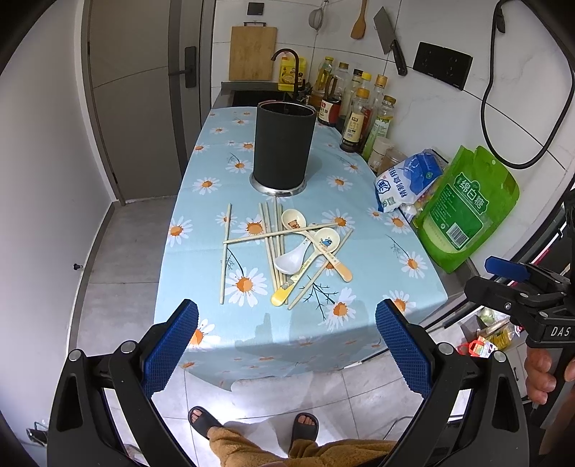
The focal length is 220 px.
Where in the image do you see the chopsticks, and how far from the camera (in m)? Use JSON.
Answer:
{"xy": [272, 248], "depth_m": 0.339}

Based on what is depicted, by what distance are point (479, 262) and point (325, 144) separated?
0.523 meters

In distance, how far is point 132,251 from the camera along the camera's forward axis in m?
1.282

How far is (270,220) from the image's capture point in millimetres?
379

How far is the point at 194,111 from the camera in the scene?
1.162 m

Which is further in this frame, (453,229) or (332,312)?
(453,229)

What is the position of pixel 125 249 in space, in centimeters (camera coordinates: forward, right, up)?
(127.9, -117.5, -6.5)

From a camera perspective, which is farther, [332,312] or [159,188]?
[159,188]

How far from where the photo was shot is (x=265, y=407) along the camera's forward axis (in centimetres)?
83.6

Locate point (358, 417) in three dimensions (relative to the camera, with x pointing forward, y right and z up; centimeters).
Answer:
(82.2, 35.1, -89.8)

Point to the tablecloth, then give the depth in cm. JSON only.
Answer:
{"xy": [377, 244], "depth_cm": 37.7}

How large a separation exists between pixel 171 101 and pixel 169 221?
2.847 ft

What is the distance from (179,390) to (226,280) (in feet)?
3.195

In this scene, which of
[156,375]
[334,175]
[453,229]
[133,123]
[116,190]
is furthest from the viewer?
[116,190]

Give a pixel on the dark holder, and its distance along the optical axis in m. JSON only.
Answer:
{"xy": [282, 146], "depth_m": 0.354}

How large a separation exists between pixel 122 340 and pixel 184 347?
4.337 ft

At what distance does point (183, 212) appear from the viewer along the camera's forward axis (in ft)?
1.214

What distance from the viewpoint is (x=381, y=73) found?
19.61 inches

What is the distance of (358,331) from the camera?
0.282m

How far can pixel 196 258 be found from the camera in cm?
31.3
